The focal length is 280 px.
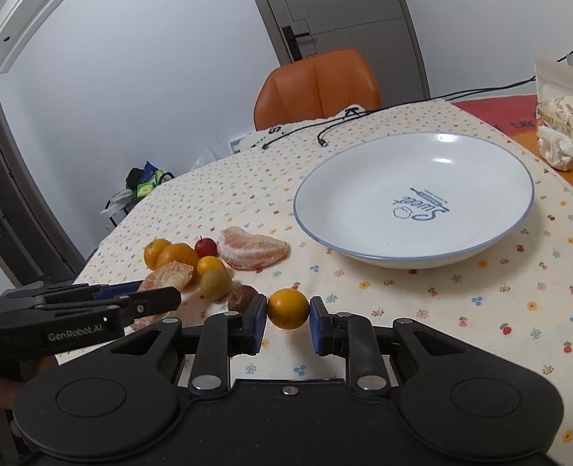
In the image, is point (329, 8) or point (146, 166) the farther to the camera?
point (146, 166)

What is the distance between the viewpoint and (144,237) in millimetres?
408

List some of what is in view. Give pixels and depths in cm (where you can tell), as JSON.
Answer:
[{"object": "small orange", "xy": [288, 308], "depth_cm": 13.4}, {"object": "white plate", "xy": [357, 249]}]

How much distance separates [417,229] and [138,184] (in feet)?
6.717

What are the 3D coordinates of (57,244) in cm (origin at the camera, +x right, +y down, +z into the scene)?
(-232.8, 11.5, 215.3)

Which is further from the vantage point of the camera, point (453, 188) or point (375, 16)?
point (375, 16)

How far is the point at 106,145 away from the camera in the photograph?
1.834m

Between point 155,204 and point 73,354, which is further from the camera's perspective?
point 155,204

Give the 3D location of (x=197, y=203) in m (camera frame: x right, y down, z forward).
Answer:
(-0.146, -0.048, 0.442)

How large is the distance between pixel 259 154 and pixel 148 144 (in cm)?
168.7

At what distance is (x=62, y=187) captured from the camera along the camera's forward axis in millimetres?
2051

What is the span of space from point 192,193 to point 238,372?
1.308 ft

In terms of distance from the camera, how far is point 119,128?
1.761 meters

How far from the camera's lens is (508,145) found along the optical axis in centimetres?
25.6

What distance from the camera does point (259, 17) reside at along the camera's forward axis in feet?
4.378

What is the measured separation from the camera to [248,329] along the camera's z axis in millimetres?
97

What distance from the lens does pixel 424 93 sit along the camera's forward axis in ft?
4.972

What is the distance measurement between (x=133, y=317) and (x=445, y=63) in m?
1.647
